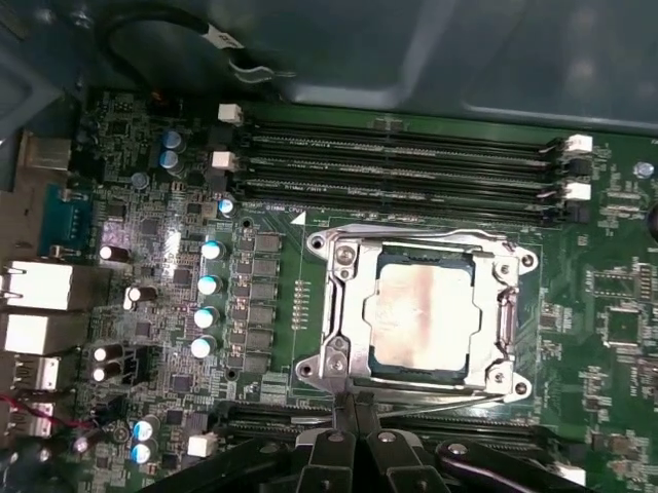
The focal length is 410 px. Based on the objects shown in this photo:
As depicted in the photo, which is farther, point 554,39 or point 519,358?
point 519,358

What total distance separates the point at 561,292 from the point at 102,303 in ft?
0.675

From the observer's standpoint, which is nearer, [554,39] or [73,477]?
[554,39]

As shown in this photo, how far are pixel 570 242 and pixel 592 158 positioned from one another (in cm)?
4.2

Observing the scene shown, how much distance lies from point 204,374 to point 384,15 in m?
0.156

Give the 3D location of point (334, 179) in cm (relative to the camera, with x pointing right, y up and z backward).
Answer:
(0.3, 3.3, -18.2)

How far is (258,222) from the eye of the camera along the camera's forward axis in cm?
18.3

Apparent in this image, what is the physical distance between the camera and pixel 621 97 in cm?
16.3

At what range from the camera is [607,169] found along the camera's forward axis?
18.8 cm

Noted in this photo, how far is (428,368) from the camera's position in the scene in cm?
17.3

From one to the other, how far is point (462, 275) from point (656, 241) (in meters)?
0.096

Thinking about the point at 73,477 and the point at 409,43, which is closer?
the point at 409,43

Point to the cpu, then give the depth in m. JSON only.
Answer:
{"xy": [424, 313], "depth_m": 0.173}

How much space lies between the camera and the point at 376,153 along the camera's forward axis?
18.2 cm

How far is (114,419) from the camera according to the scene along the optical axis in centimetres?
17.0

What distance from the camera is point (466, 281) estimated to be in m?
0.175

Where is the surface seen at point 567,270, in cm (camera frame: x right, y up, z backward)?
(10.9, -0.8, -18.4)

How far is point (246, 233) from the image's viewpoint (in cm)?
18.3
